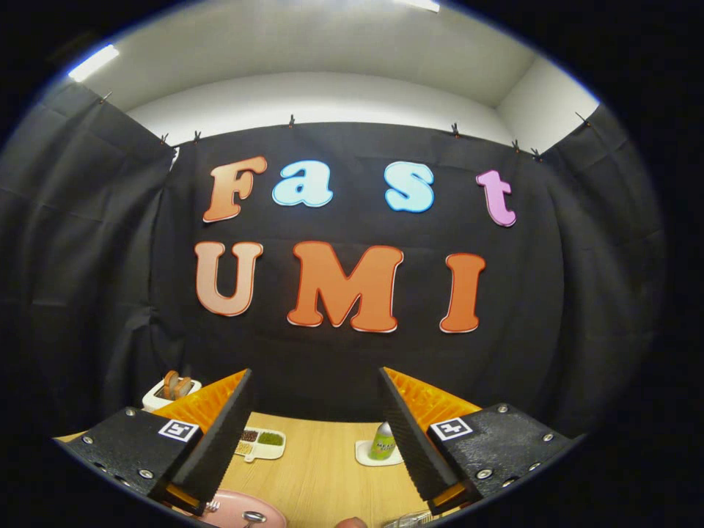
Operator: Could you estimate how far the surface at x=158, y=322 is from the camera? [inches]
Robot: approx. 29.6in
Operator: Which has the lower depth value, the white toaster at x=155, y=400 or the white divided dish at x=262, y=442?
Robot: the white toaster
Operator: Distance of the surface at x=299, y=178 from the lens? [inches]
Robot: approx. 33.3in
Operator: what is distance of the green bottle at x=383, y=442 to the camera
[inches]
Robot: approx. 16.2in
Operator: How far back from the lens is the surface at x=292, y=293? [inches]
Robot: approx. 31.0in
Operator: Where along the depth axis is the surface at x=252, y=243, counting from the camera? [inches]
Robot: approx. 32.2in
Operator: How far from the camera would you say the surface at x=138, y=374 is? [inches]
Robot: approx. 23.6in
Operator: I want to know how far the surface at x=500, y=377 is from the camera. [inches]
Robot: approx. 27.9in
